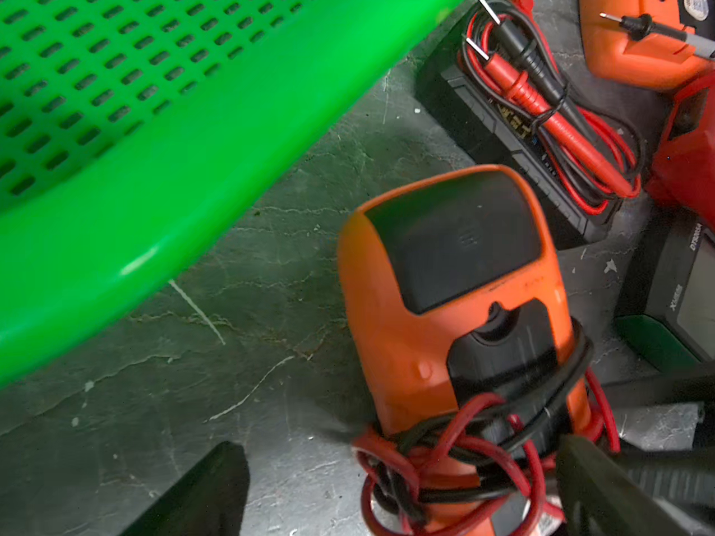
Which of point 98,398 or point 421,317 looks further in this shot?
point 98,398

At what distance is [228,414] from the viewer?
138 mm

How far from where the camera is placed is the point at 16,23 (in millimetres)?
133

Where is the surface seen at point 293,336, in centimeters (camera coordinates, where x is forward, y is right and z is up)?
(14.8, -2.3, -2.4)

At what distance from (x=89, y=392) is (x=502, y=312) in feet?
0.42

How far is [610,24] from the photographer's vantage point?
204mm

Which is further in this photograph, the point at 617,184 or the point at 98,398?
the point at 617,184

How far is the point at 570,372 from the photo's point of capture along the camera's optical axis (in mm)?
113

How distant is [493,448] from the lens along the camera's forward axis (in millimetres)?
105

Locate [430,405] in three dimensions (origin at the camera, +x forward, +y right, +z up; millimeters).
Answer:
(112, 23, -38)

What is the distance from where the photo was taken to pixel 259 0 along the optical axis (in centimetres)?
15.6

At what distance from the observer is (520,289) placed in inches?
4.49

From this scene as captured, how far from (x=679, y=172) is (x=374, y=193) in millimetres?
183

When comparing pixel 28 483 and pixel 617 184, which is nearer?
pixel 28 483

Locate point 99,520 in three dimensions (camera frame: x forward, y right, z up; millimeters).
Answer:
(125, -75, -70)

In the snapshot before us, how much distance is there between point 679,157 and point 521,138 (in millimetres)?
111

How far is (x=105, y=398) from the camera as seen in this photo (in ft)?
0.42

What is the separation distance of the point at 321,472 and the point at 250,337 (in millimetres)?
54

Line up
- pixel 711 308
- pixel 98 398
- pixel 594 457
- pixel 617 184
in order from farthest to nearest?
pixel 711 308
pixel 617 184
pixel 98 398
pixel 594 457

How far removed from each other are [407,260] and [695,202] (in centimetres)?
21.2

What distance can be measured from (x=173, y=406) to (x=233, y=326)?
29mm

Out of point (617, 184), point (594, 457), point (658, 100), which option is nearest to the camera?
point (594, 457)

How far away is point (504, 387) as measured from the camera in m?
0.11
